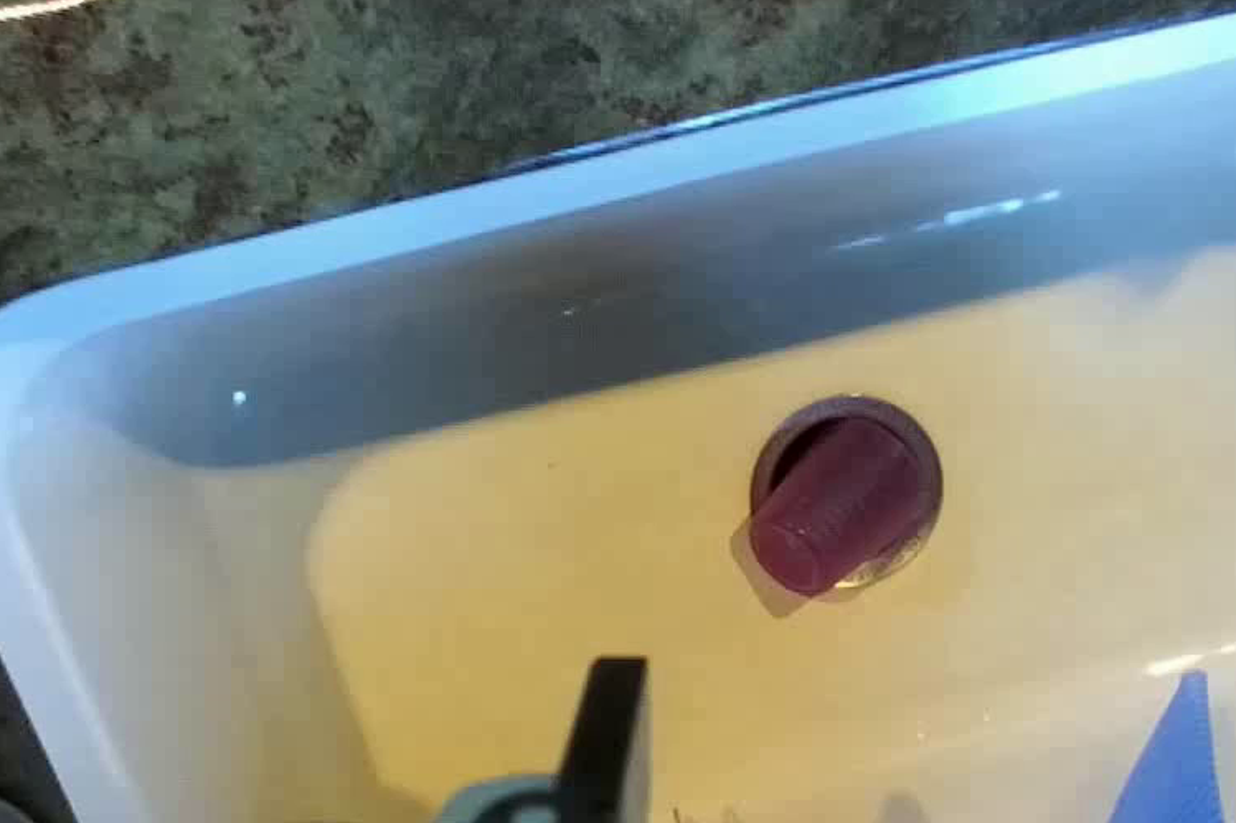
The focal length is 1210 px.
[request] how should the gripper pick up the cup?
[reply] gently grip it around its sides
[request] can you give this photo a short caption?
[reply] purple cup lying in a white sink
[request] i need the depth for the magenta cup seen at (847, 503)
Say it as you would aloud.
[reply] sixty-six centimetres
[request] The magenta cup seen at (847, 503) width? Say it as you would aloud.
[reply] seven centimetres
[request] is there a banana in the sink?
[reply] no
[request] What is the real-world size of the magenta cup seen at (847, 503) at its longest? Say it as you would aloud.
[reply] eleven centimetres
